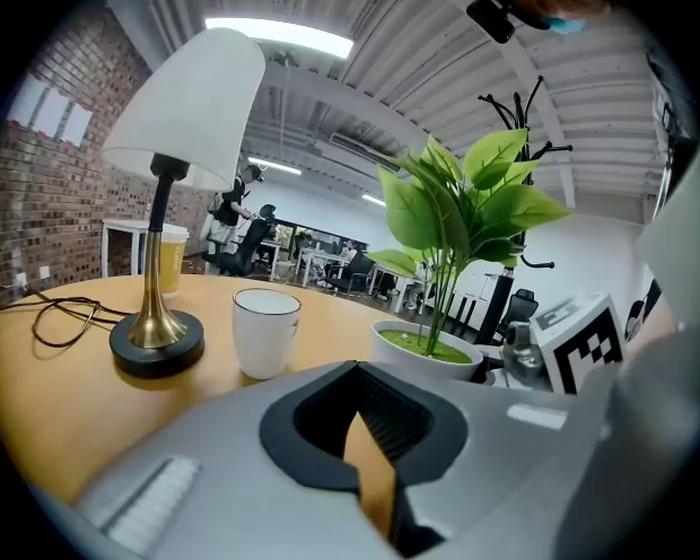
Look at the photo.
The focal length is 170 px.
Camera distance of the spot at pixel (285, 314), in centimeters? Roughly 16.0 centimeters from the viewpoint.
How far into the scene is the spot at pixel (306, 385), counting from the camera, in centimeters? I'd say 7.7 centimeters.
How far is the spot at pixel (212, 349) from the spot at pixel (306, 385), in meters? Somewhere around 0.204 meters.
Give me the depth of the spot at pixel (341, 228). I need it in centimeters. Somewhere near 464.7 centimeters.
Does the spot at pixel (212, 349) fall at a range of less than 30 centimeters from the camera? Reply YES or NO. YES
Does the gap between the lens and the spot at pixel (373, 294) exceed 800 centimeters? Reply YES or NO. NO
